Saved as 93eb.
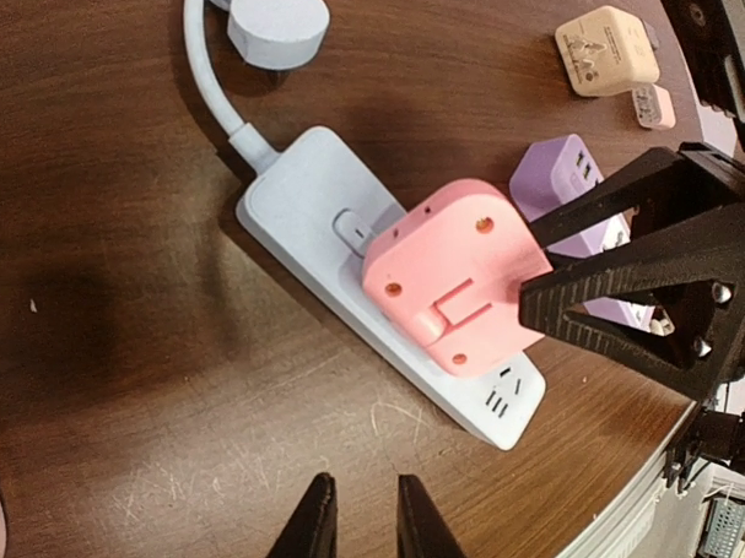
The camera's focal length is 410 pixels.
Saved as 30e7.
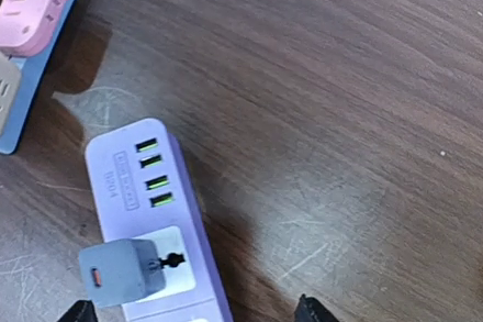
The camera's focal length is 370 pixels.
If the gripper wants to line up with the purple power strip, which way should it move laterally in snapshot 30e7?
left
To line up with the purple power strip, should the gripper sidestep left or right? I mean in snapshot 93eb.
right
